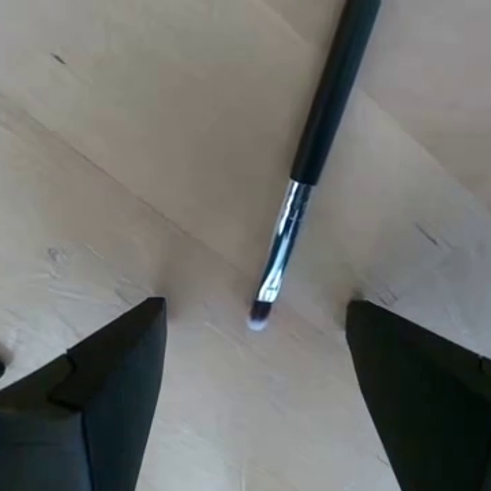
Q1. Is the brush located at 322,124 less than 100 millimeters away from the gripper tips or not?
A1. Yes.

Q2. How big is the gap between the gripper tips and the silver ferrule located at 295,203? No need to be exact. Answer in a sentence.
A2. The gap from the gripper tips to the silver ferrule located at 295,203 is around 3 centimeters.

